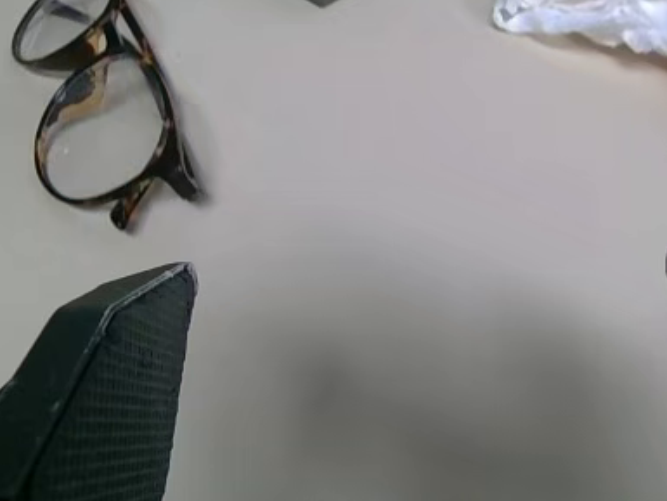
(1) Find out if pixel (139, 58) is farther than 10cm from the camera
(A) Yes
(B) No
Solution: A
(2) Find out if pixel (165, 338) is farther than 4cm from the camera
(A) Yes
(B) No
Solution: A
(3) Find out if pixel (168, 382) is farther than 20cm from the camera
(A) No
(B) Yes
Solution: A
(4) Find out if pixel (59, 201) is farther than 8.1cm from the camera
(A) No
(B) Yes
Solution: B
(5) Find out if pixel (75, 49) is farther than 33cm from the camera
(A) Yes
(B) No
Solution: B
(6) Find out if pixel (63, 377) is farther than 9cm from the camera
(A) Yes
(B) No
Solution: B
